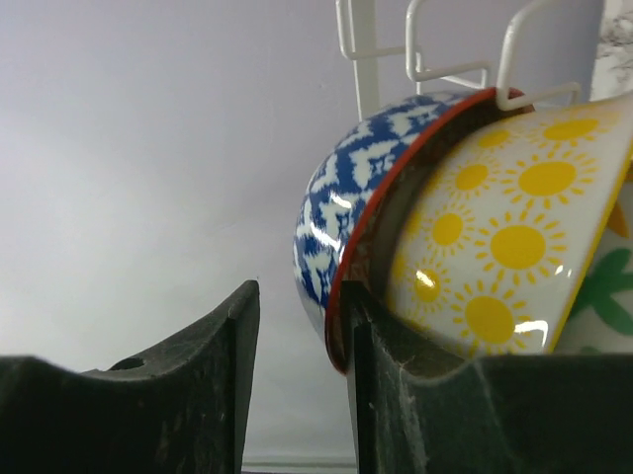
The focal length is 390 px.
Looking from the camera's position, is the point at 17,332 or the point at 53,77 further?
the point at 17,332

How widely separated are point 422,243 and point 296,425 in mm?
659

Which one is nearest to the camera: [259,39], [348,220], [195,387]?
[195,387]

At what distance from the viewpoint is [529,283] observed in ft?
0.25

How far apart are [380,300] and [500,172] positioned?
0.05 m

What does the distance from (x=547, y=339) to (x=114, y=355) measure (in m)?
0.72

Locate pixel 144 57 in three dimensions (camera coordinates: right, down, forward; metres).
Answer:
(-0.190, -0.199, 0.423)

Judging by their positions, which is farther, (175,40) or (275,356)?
(275,356)

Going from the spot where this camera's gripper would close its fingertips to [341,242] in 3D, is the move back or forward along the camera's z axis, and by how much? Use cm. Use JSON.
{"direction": "back", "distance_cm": 3.7}

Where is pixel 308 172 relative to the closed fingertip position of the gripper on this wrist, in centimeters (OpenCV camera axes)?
(-0.5, -9.7, 31.2)

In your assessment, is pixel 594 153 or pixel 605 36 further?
pixel 605 36

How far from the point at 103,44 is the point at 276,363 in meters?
0.48

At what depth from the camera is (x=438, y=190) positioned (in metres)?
0.10

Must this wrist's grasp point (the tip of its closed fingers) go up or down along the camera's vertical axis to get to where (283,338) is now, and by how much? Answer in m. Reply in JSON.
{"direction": "down", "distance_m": 0.131}

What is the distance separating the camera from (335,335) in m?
0.13

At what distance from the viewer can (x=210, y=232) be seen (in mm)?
516

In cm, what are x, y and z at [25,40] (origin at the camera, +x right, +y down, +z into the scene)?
(-32.8, -22.2, 43.1)

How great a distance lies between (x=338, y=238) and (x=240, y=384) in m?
0.05

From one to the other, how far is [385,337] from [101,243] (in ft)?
1.85

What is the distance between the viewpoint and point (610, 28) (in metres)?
0.32

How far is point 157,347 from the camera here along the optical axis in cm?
8.4

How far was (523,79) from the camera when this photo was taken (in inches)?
15.18

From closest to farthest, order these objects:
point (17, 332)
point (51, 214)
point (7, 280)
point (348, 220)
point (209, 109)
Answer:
1. point (348, 220)
2. point (209, 109)
3. point (51, 214)
4. point (7, 280)
5. point (17, 332)

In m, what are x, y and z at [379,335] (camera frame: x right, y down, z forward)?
(0.014, 0.022, 0.090)

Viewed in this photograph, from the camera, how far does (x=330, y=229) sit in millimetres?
118

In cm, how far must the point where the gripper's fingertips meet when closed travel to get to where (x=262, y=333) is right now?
45.9

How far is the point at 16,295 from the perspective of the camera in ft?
2.05
